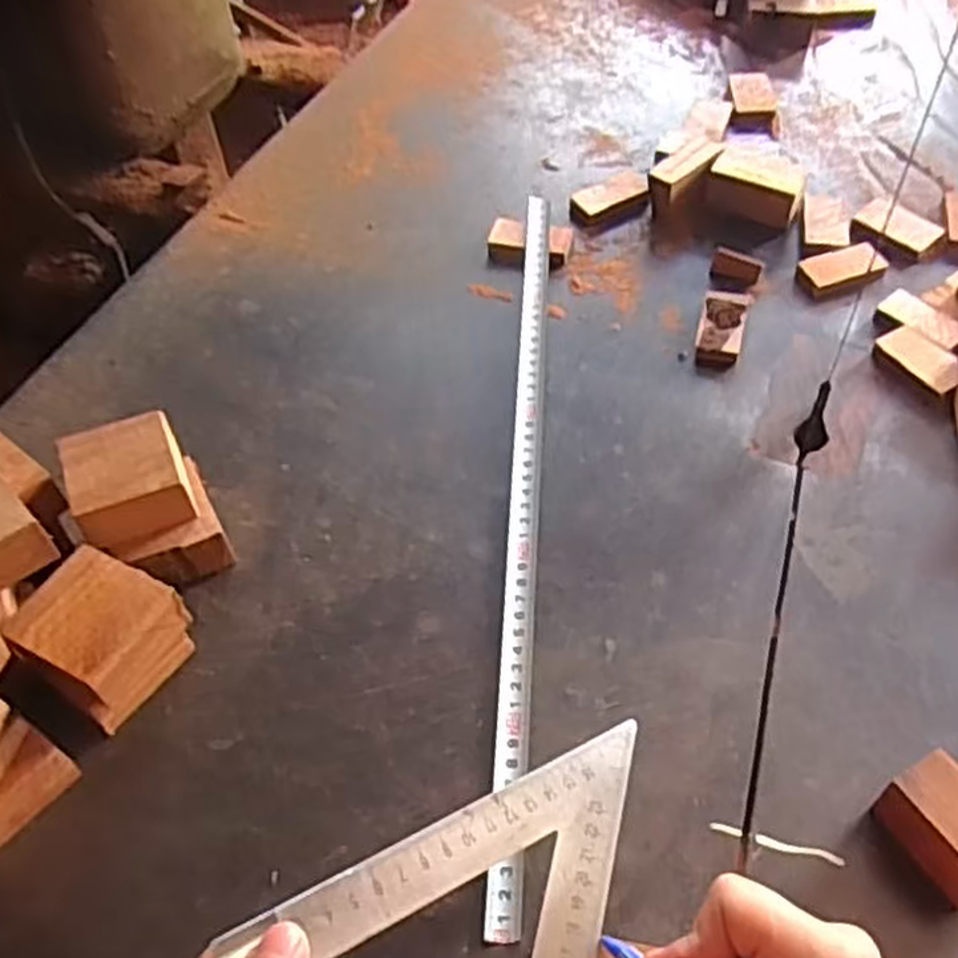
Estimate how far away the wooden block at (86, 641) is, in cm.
43.1
